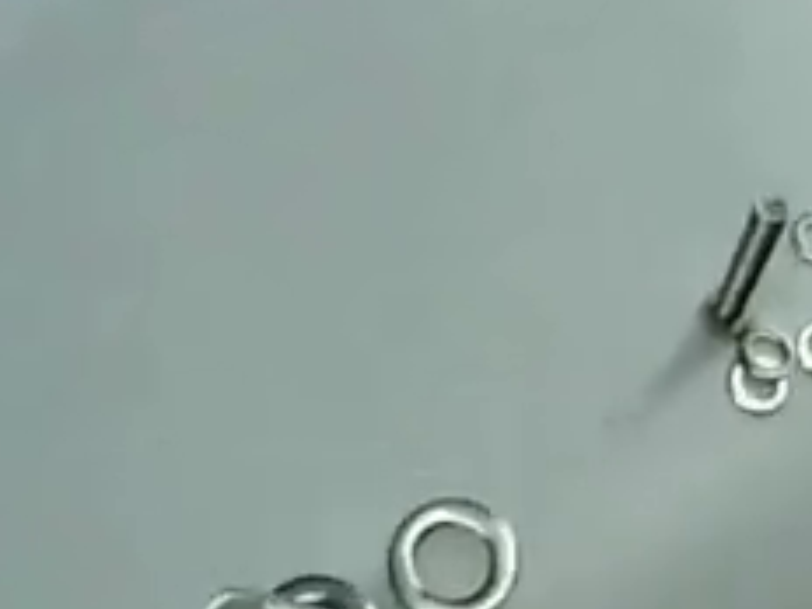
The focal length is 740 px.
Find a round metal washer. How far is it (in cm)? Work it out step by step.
Location: (453, 512)
Endpoints: (390, 561), (516, 561)
Apparent span = 516 - 390 = 126 px
Real span ≈ 3.6 cm
Depth = focal length · real span / apparent span = 740 · 3.6 / 126 = 21.1 cm
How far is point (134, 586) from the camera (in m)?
0.206
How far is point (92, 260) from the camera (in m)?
0.256
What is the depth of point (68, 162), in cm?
27.9
